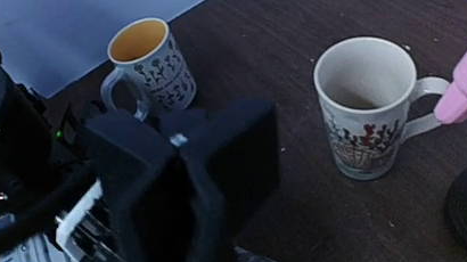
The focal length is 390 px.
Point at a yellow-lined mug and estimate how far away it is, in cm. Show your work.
Position in the image: (161, 73)
Endpoints: (101, 92), (182, 54)
Size in the image = sqrt((182 - 101)**2 + (92 - 54)**2) = 89 px
True size ~ 11.6 cm
Distance from the camera = focal length * true size / size in the image = 390 * 11.6 / 89 = 50.8 cm
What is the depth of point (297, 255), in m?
0.367
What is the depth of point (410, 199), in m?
0.367
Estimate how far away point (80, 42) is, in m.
0.715
